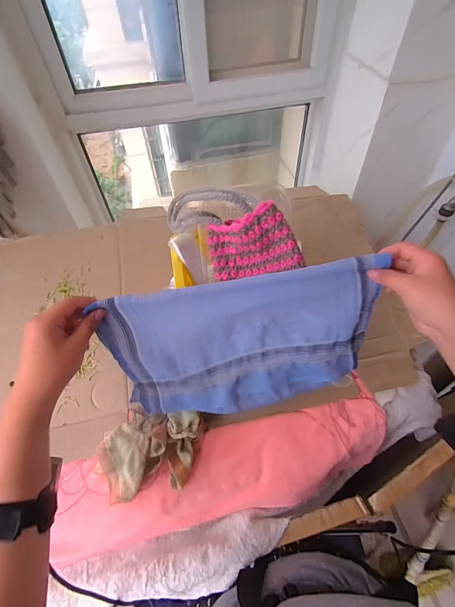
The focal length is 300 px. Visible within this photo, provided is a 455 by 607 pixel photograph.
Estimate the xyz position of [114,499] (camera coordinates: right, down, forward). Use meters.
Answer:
(-0.164, 0.284, 0.437)

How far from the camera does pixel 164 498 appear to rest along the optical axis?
1.463 feet

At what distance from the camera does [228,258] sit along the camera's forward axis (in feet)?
1.617

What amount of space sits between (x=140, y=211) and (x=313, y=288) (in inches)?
20.30

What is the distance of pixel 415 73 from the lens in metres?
0.597

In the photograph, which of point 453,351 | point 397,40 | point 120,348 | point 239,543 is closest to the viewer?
point 453,351

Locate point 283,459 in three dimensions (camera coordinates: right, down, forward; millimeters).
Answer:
(86, 240, 464)

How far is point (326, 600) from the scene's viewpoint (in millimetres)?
280

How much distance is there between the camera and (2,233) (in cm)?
79.3

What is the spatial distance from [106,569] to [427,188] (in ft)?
3.486

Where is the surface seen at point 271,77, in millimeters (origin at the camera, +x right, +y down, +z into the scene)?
(148, -761, 1014)

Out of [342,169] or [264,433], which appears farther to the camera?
[342,169]

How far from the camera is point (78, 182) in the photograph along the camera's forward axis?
43.04 inches

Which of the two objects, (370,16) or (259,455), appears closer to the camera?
(259,455)

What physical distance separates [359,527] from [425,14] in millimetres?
926

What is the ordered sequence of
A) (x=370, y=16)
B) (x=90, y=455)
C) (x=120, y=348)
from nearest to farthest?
1. (x=120, y=348)
2. (x=90, y=455)
3. (x=370, y=16)

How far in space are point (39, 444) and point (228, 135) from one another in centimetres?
175.3

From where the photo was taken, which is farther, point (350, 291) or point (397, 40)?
point (397, 40)

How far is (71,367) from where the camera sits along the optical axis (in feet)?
1.023

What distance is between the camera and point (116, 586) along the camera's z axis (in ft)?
1.376

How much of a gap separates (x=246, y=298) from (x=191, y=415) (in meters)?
0.205

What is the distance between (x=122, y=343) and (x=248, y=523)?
332mm

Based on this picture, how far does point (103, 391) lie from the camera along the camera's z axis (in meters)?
0.512
